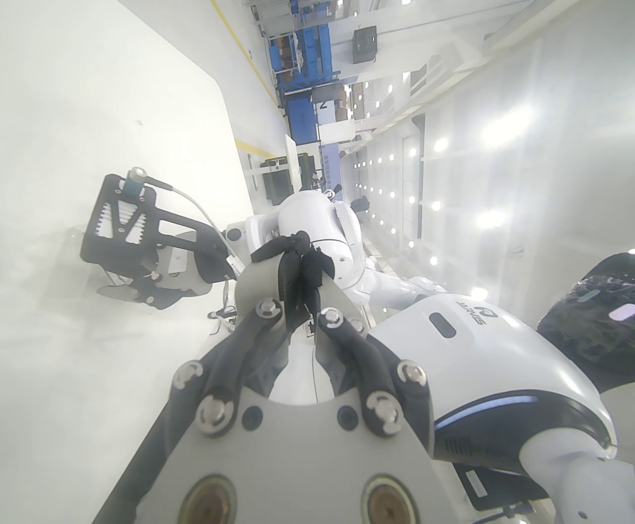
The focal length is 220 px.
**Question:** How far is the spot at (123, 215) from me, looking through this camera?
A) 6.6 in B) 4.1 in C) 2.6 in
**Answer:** A) 6.6 in

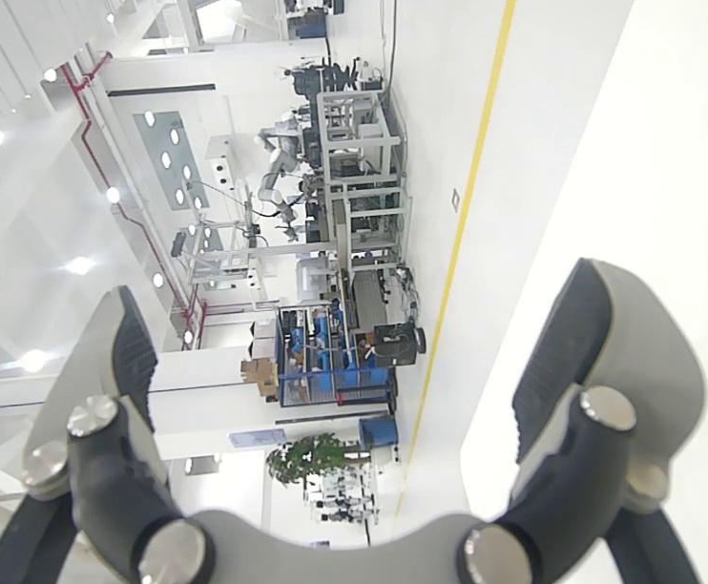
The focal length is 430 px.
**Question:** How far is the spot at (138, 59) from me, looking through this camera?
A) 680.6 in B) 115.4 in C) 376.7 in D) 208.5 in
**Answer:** D) 208.5 in

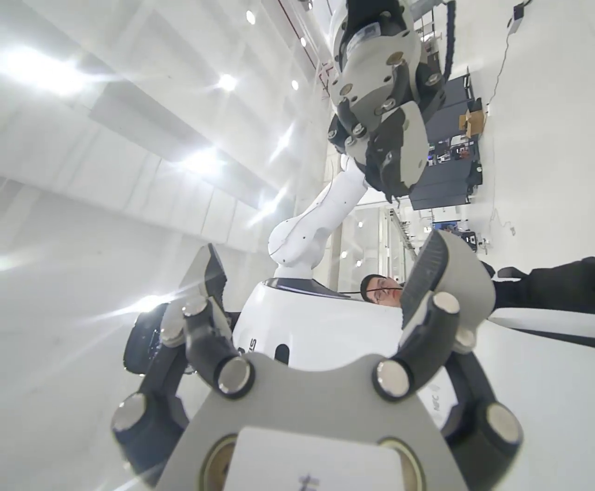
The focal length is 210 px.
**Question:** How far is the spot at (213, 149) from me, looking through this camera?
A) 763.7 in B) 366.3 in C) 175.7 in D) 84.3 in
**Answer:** C) 175.7 in

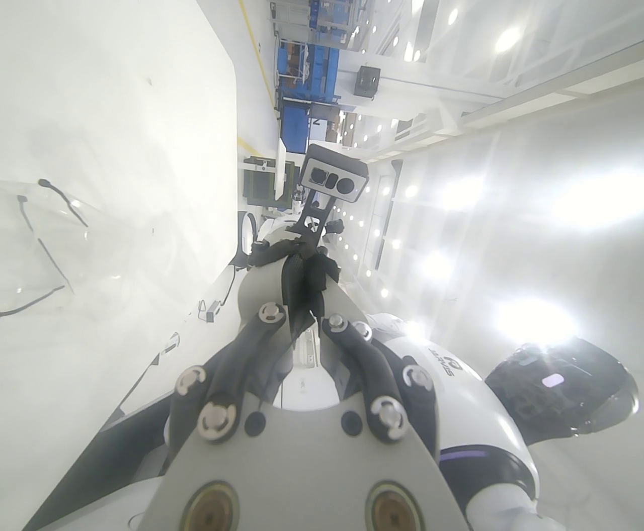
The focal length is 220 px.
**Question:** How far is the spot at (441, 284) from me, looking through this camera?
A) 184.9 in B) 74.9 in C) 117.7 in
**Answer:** A) 184.9 in

